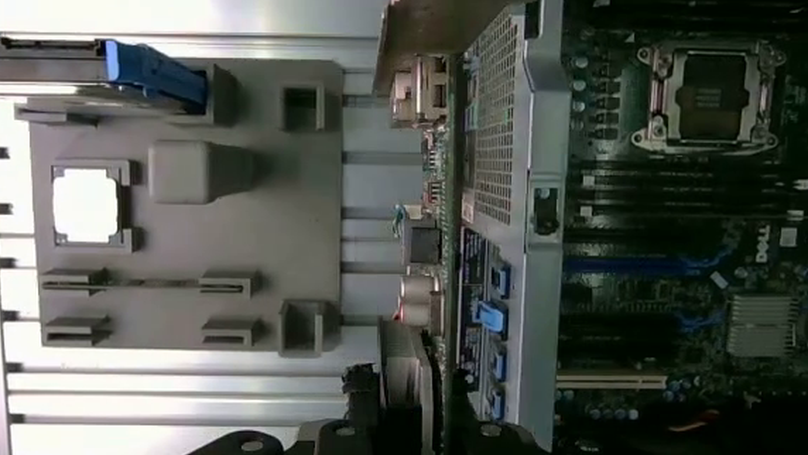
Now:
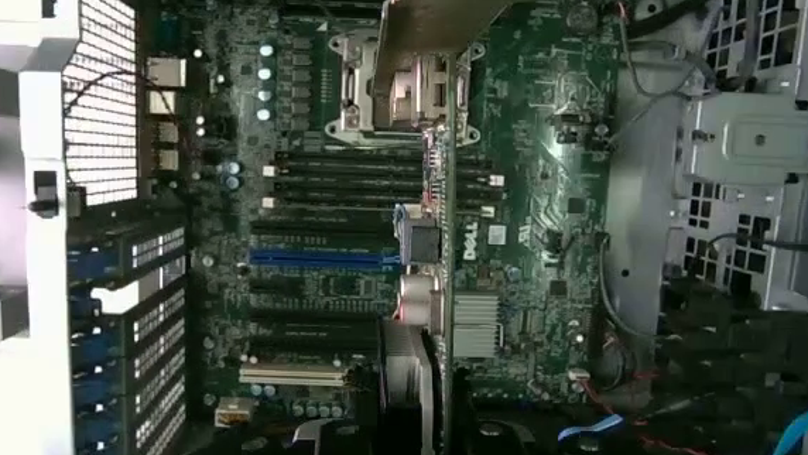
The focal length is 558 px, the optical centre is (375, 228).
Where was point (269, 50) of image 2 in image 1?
[584, 61]
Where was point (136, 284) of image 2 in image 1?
hidden
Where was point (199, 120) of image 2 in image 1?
hidden
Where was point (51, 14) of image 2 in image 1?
[535, 35]
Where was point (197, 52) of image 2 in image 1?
hidden
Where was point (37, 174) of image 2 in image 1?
[539, 191]
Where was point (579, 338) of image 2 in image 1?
out of view
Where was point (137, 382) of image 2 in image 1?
hidden
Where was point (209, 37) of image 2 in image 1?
hidden
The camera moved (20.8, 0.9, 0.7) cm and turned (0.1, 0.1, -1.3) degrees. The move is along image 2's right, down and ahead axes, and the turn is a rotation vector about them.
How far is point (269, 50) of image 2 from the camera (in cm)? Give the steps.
Same point in image 1: (584, 61)
Lens distortion: small
Corrected for the turn = (584, 61) rotated by (-0.1, -0.1, 1.3) degrees = (587, 67)
Parallax in x = 587 − 269 = 318 px
Pixels from centre = 587 − 375 = 212 px
Depth = (focal length × move right − pixels from centre × move ahead) ÷ parallax = (558 × 20.8 − 212 × 0.7) ÷ 318 = (11606.4 − 148.4) ÷ 318 = 11458 ÷ 318 = 36.0 cm
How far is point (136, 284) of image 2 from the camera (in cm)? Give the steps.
Same point in image 1: hidden, so can't triangulate
Estimated depth ≈ 29.5 cm
